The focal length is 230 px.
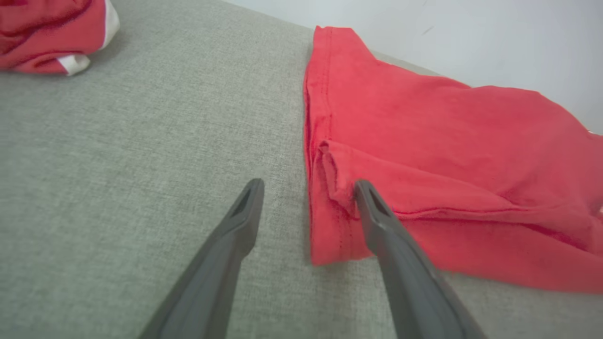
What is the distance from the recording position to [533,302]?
13.3 centimetres

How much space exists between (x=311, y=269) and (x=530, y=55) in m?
0.618

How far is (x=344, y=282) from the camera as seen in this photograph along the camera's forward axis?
0.111 meters

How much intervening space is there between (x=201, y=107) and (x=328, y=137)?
85 mm

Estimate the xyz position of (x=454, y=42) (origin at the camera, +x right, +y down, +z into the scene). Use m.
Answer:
(0.295, -0.264, 0.425)

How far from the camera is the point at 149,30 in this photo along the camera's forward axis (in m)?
0.182

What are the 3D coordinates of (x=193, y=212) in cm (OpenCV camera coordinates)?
(-5.3, 1.6, 11.1)

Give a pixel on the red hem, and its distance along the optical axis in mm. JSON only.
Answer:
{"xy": [330, 225], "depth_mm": 115}

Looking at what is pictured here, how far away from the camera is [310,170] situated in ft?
0.448

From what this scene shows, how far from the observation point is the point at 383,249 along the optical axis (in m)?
0.079

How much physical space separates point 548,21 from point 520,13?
58 mm

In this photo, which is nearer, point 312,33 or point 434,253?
point 434,253

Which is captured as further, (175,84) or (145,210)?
(175,84)

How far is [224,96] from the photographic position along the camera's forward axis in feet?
0.513

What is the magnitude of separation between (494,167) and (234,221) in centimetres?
21.1

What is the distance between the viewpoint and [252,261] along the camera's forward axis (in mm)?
106

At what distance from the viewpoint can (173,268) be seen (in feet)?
0.320

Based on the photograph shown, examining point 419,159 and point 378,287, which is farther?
point 419,159
